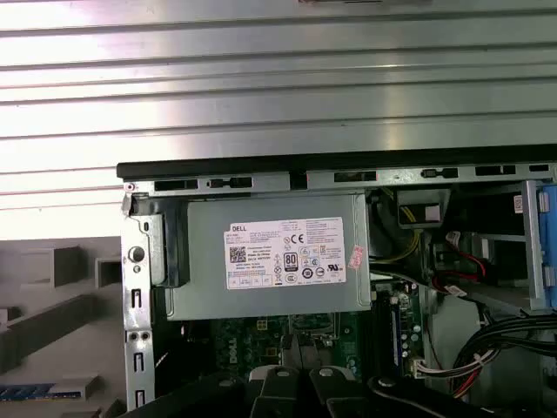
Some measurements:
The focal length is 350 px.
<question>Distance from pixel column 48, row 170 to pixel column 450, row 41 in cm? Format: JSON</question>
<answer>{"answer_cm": 48.0}</answer>
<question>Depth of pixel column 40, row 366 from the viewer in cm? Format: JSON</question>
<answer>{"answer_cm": 36.4}</answer>
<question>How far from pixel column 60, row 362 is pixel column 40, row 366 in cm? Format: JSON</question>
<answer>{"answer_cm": 2.1}</answer>
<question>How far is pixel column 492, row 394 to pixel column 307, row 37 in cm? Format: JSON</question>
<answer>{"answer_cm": 44.6}</answer>
